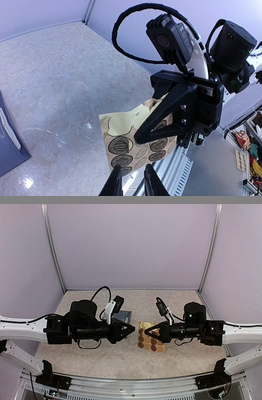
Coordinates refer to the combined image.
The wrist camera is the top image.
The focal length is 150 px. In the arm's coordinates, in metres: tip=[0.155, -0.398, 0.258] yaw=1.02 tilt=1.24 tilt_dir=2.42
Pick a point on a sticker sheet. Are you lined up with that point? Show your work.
Sticker sheet: pixel (121, 144)
Going straight down, the gripper lands at: (83, 191)
Offset right in the image ≈ 0.005 m
Offset up in the image ≈ 0.036 m
Image right, in the arm's axes = (cos(yaw), sin(yaw)) = (cos(1.02), sin(1.02)) = (0.523, 0.852)
Image up, in the arm's axes = (-sin(yaw), cos(yaw)) = (-0.852, 0.523)
Move = offset right · image right + offset up · image up = 0.005 · (0.523, 0.852) + 0.036 · (-0.852, 0.523) = (-0.028, 0.023) m
Target = tip + move = (0.155, -0.398) + (-0.028, 0.023) = (0.127, -0.375) m
Length of the move = √((-0.028)² + 0.023²) = 0.036 m
Lined up (within 0.02 m)? 0.036 ≥ 0.02, so no
